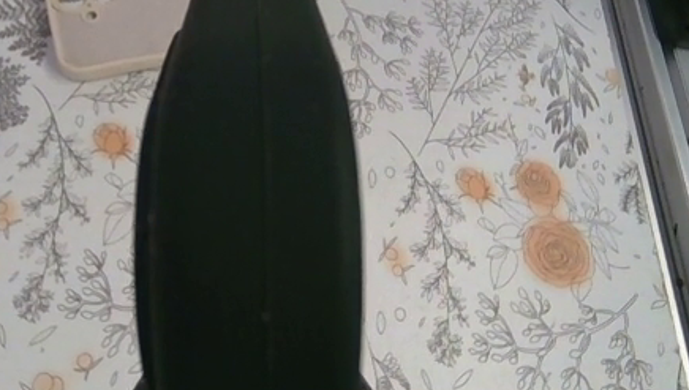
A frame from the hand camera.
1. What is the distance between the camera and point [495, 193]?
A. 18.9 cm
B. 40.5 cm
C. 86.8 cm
B.
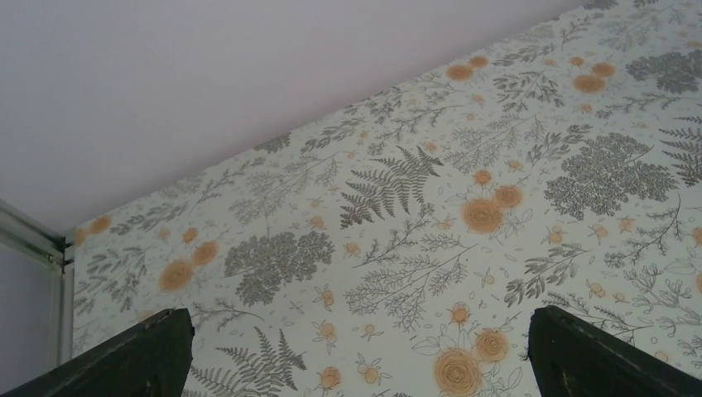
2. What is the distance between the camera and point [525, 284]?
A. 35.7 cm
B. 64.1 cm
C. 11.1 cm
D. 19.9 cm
A.
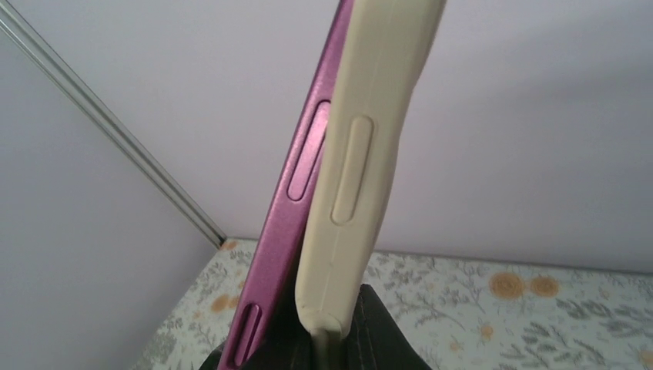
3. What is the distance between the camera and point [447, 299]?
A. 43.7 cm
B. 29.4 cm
A.
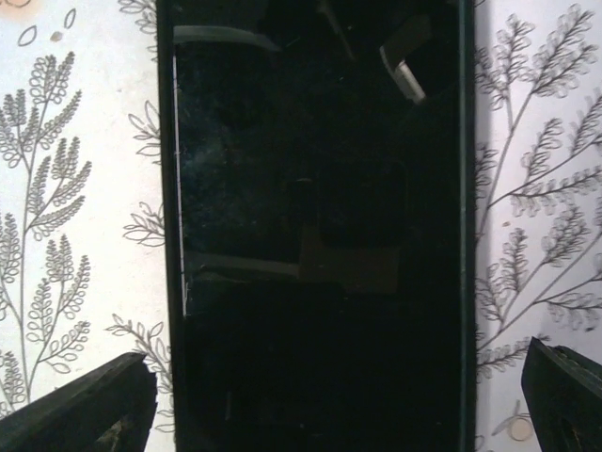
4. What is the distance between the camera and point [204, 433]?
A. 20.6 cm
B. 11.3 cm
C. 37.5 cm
B.
